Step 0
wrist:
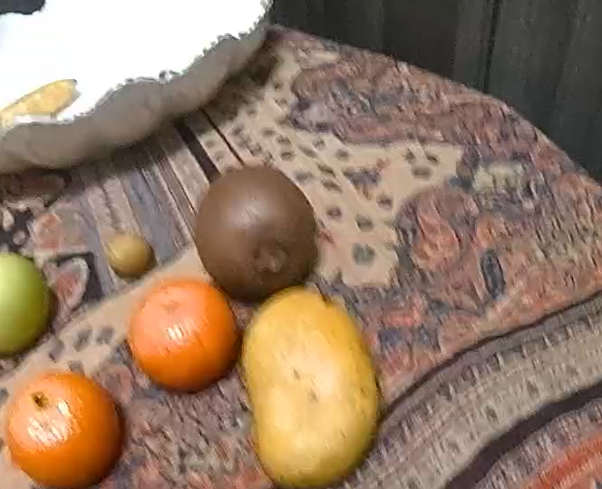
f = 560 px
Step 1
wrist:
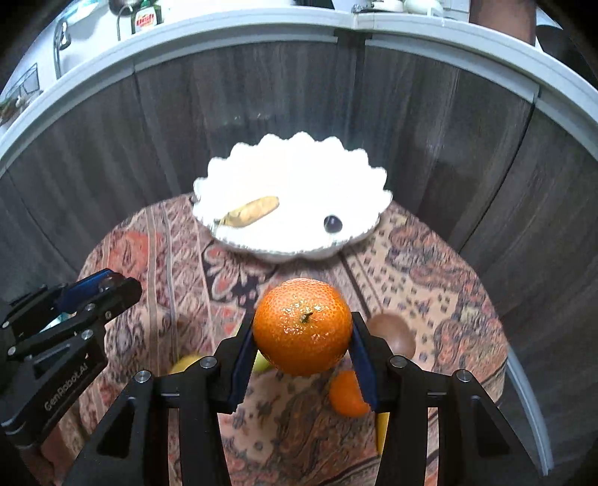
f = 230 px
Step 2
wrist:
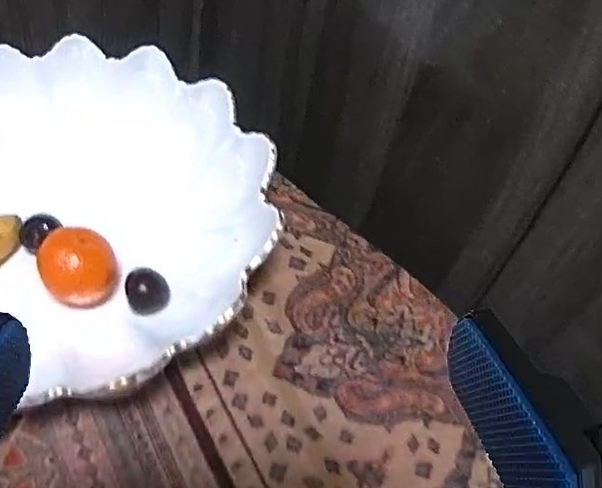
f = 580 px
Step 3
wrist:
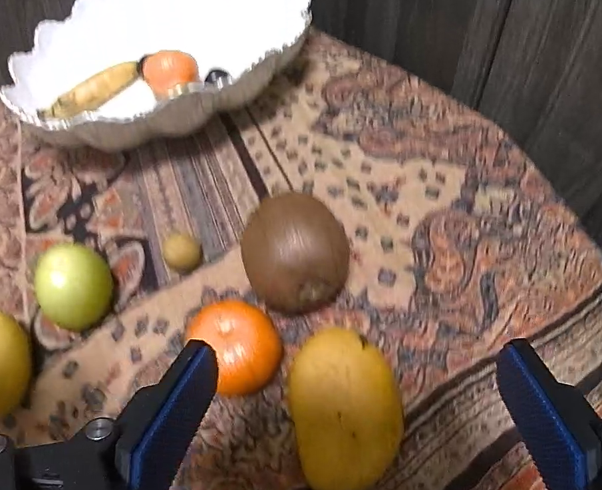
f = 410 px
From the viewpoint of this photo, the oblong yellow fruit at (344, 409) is 6.3 in away.
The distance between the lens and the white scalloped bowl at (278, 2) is 13.5 in.
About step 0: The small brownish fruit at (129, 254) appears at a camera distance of 10.8 in.
